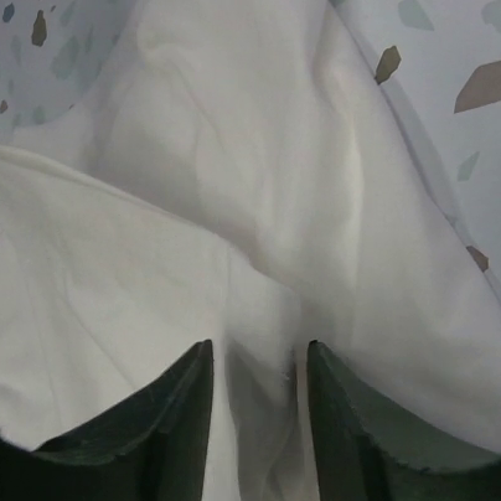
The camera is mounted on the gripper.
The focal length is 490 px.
Looking down the gripper's axis, how far ahead of the tips is the white cloth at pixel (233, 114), in centimeters? Answer: approximately 8.1cm
How far left or right of the fingertips is the white cloth, in centimeters? Answer: left: 1.0cm
